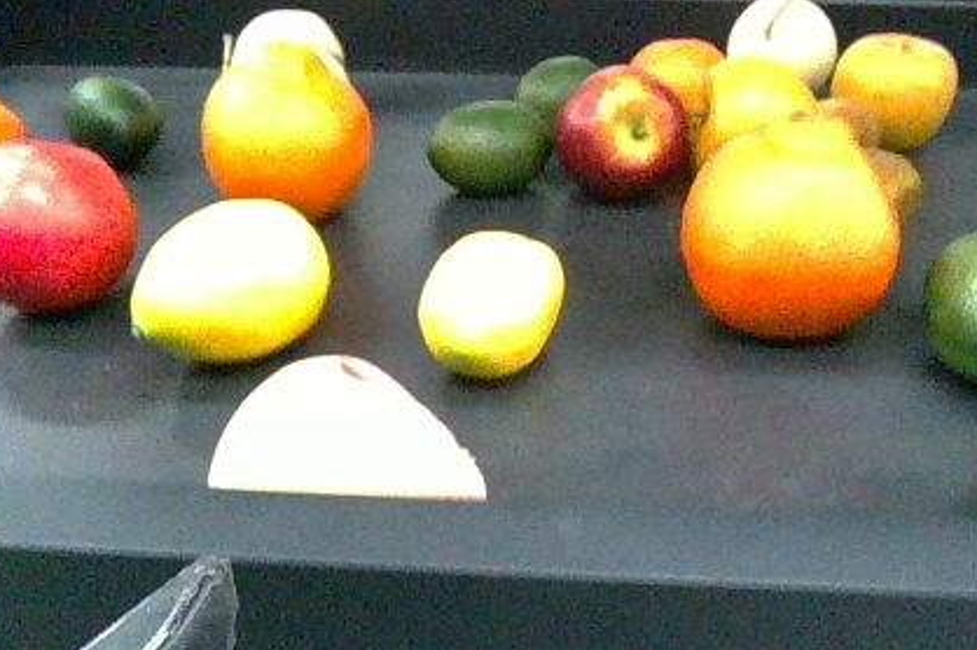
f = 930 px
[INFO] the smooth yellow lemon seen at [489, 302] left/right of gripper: left
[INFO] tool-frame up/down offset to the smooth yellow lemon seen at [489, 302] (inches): down 4
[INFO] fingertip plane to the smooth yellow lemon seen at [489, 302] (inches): 11
